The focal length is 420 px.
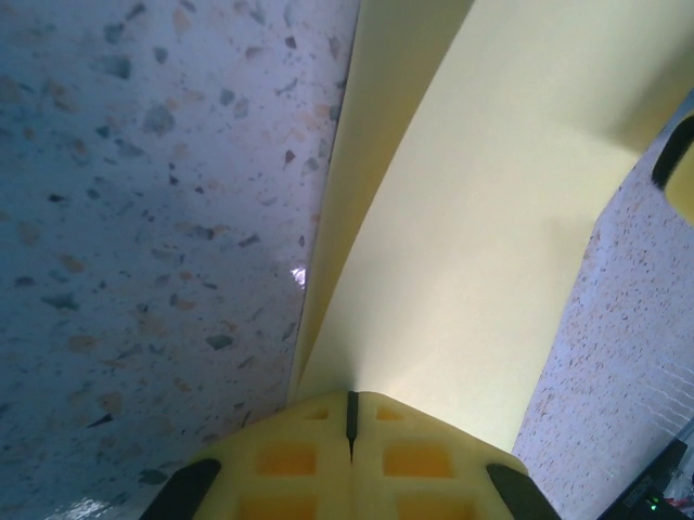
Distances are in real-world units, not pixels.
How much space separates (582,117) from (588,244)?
0.047 metres

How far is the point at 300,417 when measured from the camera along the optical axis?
0.076 m

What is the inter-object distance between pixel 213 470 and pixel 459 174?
0.225 feet

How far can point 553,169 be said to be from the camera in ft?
0.348

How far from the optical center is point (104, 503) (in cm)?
6.8

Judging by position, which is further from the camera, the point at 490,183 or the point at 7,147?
the point at 490,183

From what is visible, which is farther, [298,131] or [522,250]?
[522,250]

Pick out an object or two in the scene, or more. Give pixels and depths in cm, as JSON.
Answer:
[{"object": "little raised", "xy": [477, 217], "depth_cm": 9.5}]

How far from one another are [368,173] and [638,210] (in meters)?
0.126

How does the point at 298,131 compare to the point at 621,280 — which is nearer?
the point at 298,131

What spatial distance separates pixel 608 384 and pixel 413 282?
0.176 meters

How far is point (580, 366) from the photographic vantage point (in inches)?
6.90

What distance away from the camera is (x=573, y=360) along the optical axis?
0.168 metres

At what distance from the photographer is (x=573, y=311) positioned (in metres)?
0.148

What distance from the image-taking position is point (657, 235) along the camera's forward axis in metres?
0.170

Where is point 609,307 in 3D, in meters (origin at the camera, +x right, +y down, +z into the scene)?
(0.107, 0.019, 0.169)

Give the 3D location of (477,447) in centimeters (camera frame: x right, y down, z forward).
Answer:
(2.1, 3.0, 6.6)

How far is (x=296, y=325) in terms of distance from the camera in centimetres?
7.7
